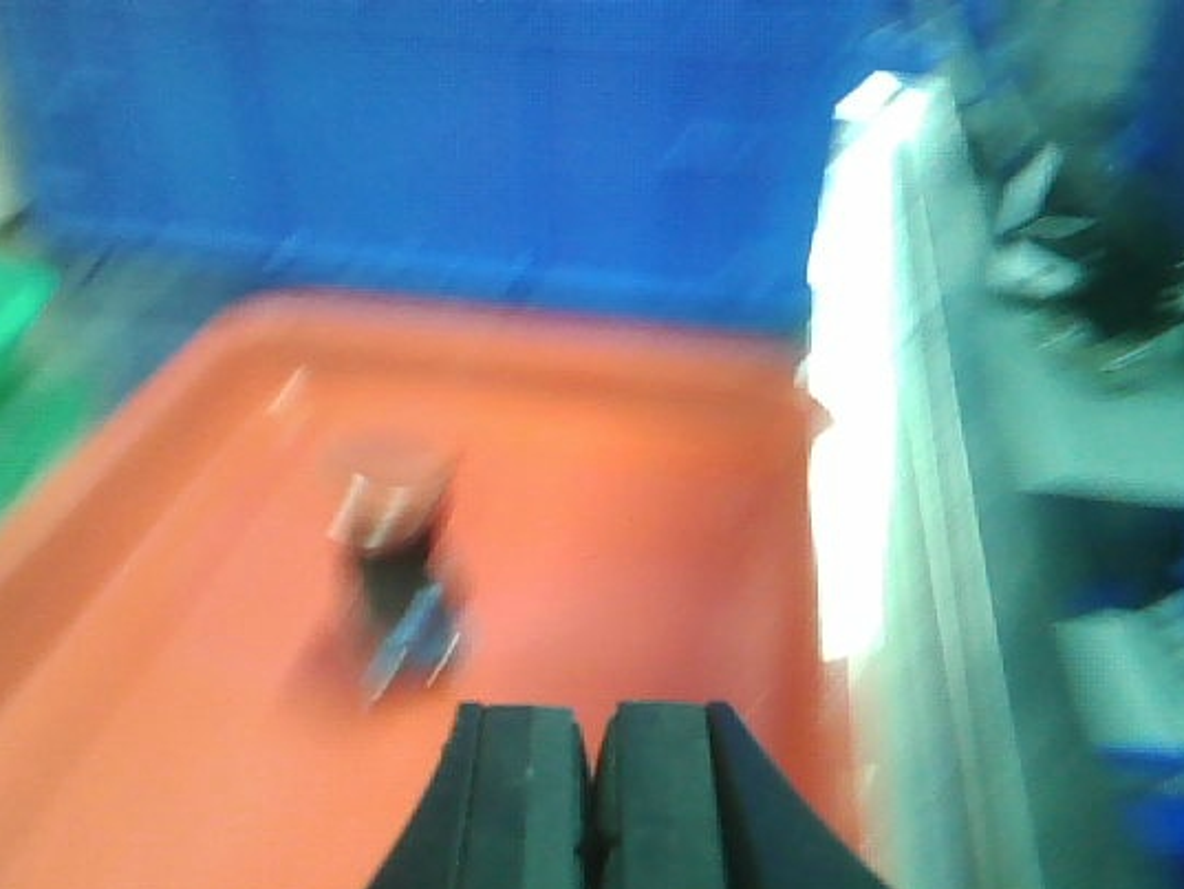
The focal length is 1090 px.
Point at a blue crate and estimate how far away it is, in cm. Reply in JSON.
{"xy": [609, 155], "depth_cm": 49.1}
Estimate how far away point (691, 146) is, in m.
0.482
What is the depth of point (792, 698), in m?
0.302
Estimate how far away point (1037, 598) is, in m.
0.335
